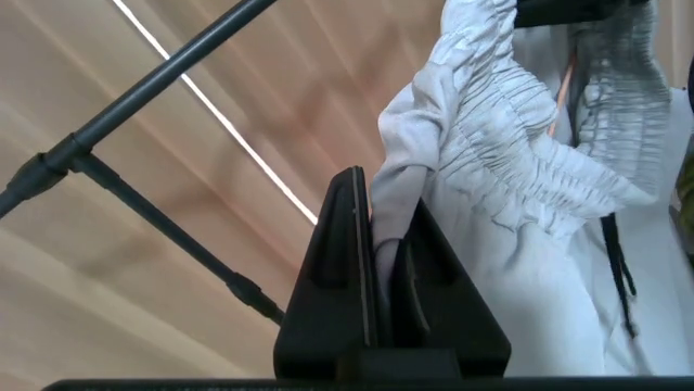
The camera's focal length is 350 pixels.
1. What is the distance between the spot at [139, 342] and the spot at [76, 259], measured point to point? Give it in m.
roughly 0.245 m
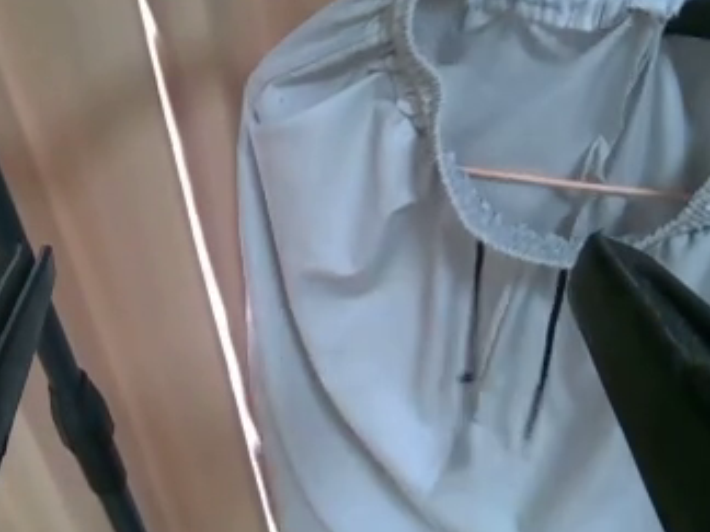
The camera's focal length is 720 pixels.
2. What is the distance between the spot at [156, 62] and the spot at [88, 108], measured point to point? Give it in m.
roughly 0.069 m
